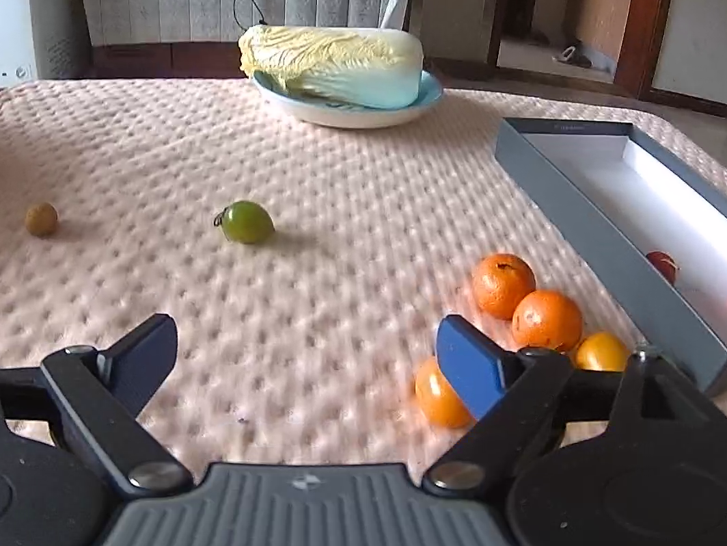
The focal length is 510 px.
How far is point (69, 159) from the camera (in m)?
0.412
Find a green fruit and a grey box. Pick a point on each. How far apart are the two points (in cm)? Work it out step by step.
Green fruit: pixel (247, 224), depth ≈ 31.9 cm
Grey box: pixel (664, 317), depth ≈ 23.9 cm
Difference in the image plane ≈ 25.1 cm
Depth difference = 31.9 − 23.9 = 8.0 cm
Total distance = √(difference in the image plane² + depth difference²) = √(25.1² + 8.0²) = 26.3 cm
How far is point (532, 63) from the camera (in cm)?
264.5
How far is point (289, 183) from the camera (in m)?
0.398
